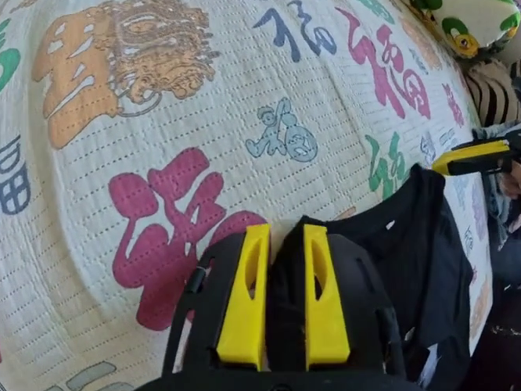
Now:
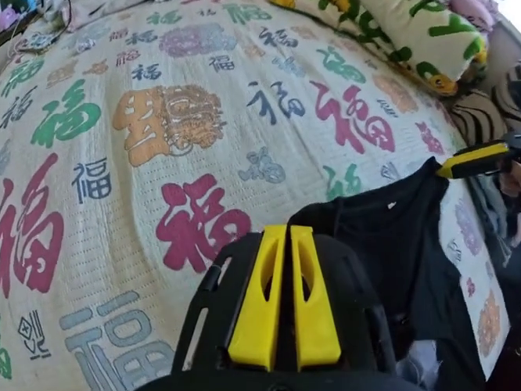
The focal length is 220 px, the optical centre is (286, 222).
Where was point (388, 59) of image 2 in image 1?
[410, 4]
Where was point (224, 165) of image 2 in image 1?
[220, 130]
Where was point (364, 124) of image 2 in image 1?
[401, 78]
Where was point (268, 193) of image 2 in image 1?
[294, 179]
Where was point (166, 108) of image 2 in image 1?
[115, 32]
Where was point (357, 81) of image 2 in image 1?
[387, 21]
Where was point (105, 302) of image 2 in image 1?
[72, 375]
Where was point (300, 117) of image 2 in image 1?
[332, 56]
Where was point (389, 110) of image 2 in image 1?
[420, 64]
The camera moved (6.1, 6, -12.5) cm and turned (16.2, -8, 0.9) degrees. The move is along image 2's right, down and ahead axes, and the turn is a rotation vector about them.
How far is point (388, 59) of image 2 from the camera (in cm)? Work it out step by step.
Match in image 1: (410, 4)
Lens distortion: too large to triangulate
Depth ≈ 67.1 cm
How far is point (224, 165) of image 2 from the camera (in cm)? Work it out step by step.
Match in image 1: (220, 130)
Lens distortion: too large to triangulate
Depth ≈ 31.5 cm
